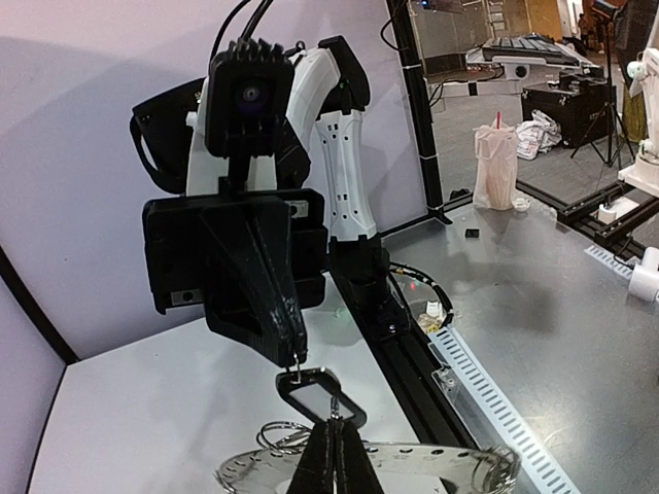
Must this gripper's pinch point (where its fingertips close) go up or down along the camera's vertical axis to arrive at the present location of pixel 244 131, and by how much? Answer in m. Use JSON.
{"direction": "up", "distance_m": 0.107}

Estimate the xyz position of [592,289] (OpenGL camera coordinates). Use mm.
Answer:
(450, -68, -475)

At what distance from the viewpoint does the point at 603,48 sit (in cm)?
326.2

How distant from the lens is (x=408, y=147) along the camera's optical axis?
0.736 meters

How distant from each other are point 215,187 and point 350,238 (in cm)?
34.9

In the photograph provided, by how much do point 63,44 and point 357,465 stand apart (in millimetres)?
764

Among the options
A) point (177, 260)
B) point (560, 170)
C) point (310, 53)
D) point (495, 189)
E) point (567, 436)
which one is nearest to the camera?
point (177, 260)

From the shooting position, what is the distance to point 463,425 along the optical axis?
379 millimetres

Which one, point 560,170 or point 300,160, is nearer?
point 300,160

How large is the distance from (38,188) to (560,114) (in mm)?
3601

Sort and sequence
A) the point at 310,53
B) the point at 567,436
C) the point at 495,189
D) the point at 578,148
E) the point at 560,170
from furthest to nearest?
1. the point at 578,148
2. the point at 560,170
3. the point at 495,189
4. the point at 310,53
5. the point at 567,436

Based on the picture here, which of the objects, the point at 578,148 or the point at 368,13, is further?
the point at 578,148

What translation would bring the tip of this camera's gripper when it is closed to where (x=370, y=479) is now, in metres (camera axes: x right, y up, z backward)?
(0.007, 0.006, 0.029)

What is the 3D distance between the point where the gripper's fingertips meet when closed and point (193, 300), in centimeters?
12.1

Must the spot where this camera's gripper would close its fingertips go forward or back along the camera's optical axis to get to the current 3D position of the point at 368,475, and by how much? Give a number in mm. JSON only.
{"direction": "back", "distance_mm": 28}

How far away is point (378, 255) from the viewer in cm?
52.5

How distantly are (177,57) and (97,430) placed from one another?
2.304ft

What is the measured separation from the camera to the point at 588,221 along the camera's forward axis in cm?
61.6

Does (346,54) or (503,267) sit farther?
(503,267)

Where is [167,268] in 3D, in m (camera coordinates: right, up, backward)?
(-0.082, -0.010, -0.171)

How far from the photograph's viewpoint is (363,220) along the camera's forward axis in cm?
51.4

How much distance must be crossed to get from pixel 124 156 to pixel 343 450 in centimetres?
68.4

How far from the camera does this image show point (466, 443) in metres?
0.358

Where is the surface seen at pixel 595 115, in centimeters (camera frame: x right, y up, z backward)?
(250.1, 123.3, -243.8)

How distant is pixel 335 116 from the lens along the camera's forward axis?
1.580ft

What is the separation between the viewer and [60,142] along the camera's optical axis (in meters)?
0.537

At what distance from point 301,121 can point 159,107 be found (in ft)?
0.592
